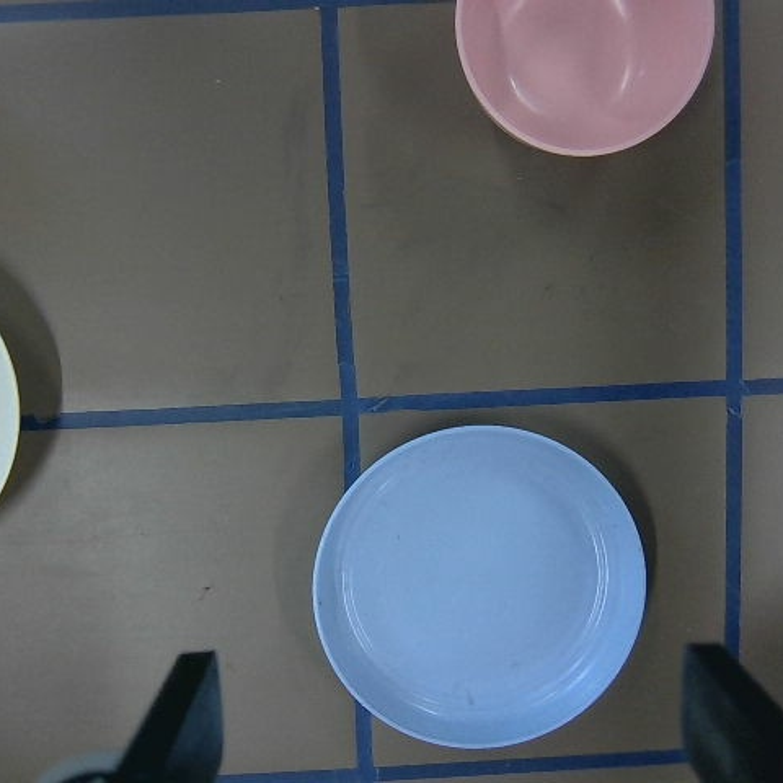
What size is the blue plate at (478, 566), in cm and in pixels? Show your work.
Real size ≈ 20.3 cm
Edge pixels: (314, 587), (645, 587)
Size in pixels = 645 − 314 = 331 px
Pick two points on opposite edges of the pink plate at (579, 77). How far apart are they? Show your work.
Real size ≈ 12.4 cm
Edge pixels: (468, 78), (700, 78)
Size in pixels = 700 − 468 = 232 px
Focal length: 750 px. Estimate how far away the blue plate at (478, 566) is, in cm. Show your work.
Depth = focal length × real size ÷ size in pixels = 750 × 20.3 ÷ 331 = 46.0 cm
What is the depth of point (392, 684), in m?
0.479
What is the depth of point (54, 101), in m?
0.446
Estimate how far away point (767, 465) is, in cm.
47.7
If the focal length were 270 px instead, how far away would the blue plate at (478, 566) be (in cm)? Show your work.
Depth = focal length × real size ÷ size in pixels = 270 × 20.3 ÷ 331 = 16.6 cm
